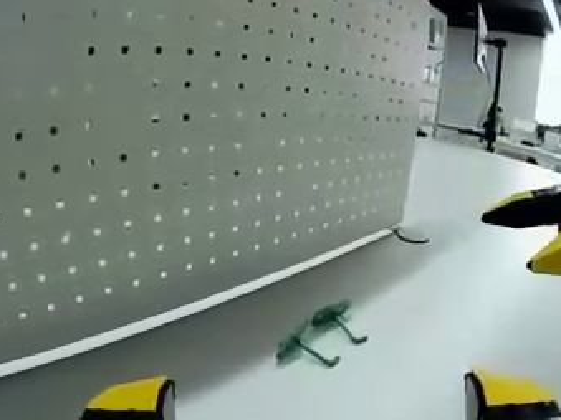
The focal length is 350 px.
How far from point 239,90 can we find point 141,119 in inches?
3.48

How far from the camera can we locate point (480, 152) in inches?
63.92

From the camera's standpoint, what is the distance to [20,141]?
0.181 m

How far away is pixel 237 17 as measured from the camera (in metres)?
0.257

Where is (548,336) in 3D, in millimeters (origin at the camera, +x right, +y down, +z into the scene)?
(285, 137, 277)

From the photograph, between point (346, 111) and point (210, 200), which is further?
point (346, 111)

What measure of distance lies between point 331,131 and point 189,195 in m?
0.176

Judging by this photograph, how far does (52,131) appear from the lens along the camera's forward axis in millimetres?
196

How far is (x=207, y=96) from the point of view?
0.266 m

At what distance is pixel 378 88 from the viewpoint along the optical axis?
0.406m

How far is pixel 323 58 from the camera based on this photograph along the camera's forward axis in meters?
0.332

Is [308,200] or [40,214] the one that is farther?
[308,200]

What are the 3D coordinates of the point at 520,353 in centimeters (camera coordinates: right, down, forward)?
(23.0, 14.0, 26.1)

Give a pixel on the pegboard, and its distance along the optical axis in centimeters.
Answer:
[115, 128], 22.6 centimeters

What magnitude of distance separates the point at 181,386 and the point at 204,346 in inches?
1.95

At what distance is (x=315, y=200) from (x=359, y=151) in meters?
0.090

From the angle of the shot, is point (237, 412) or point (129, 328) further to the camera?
point (129, 328)

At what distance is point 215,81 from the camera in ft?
0.877
